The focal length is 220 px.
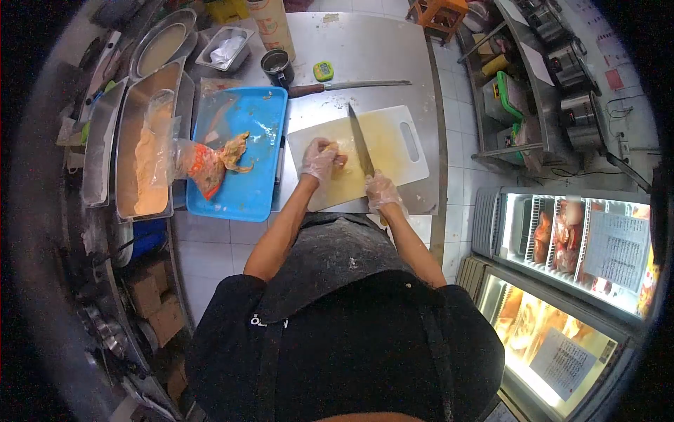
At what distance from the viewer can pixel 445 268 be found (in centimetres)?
157.6

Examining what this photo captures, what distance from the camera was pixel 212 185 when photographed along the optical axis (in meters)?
0.54

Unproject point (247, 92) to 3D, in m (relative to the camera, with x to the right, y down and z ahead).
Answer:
(-0.294, -0.389, 0.551)

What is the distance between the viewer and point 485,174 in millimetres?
1330

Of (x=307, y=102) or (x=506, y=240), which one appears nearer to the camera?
(x=307, y=102)

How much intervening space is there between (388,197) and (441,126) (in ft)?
4.05

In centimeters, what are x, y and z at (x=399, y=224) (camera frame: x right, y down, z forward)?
(14.2, 2.0, 50.4)

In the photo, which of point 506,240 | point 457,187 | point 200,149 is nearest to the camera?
point 200,149

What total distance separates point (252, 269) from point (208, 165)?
0.33 meters

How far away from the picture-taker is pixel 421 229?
1.50m

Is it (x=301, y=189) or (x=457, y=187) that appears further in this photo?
(x=457, y=187)

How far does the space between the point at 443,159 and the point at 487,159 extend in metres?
0.36

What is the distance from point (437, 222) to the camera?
1.49m

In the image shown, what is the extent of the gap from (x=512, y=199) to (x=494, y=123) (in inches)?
23.12

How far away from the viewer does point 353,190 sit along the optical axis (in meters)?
0.62

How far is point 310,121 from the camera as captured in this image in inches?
23.97

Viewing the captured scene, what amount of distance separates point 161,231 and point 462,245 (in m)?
2.25

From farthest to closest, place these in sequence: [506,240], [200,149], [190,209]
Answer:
[506,240]
[190,209]
[200,149]

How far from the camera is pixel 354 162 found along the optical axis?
62.6 cm

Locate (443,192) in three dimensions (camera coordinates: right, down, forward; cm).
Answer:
(76.1, -17.1, 145.7)

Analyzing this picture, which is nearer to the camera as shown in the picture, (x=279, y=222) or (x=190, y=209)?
(x=279, y=222)

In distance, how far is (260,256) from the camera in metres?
0.41

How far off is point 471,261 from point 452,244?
0.21 m
